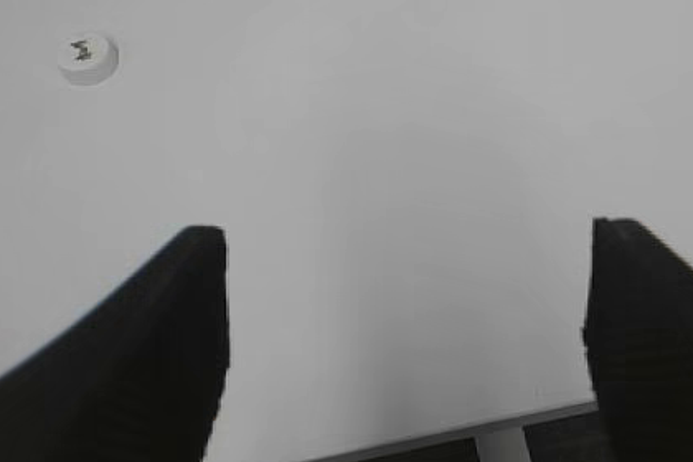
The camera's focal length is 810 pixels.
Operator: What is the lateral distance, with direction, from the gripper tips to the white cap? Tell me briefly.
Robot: I'd say 164 millimeters to the left.
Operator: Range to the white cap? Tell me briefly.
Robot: It's roughly 432 millimeters from the lens.
